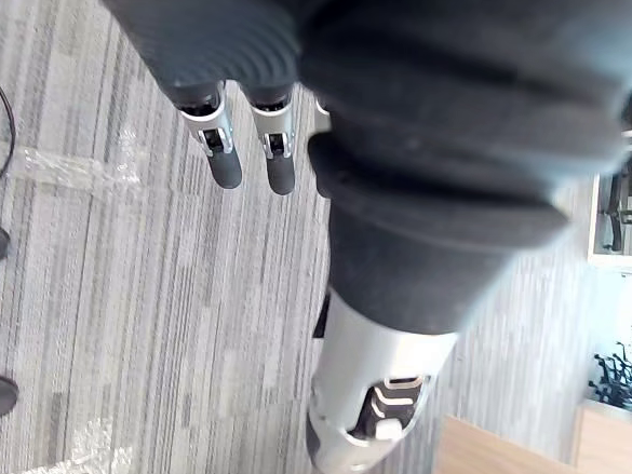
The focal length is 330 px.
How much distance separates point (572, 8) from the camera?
0.126 feet

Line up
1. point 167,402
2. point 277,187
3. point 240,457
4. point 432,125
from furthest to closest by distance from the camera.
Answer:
point 240,457 → point 167,402 → point 277,187 → point 432,125

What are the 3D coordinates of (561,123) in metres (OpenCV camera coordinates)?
(0.034, -0.015, 0.045)

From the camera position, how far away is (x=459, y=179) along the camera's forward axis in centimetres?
5.1

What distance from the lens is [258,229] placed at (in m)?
0.723

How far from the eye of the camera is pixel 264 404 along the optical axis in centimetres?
73.4

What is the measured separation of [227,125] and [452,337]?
0.421ft

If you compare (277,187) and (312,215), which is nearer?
(277,187)

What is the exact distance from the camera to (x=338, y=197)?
60 mm

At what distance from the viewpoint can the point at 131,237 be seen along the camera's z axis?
0.559 meters

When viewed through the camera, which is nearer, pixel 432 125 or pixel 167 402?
pixel 432 125

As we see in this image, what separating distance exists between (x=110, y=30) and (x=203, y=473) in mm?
812

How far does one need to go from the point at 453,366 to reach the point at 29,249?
142.8cm

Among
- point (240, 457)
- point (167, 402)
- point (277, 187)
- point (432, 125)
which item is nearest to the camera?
point (432, 125)

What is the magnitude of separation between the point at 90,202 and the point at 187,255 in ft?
0.566

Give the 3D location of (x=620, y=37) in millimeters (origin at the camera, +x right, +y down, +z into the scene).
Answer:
(37, -24, 40)

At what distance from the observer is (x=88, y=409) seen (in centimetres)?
51.8

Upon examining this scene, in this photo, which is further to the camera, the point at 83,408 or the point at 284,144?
the point at 83,408

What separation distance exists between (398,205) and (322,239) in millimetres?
795

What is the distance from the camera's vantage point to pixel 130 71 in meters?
0.556

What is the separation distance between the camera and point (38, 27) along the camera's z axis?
476mm

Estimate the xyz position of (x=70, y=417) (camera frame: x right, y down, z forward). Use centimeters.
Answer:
(-38.1, 28.0, 50.3)

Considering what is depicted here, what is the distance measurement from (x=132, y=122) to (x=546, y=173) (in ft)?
2.095
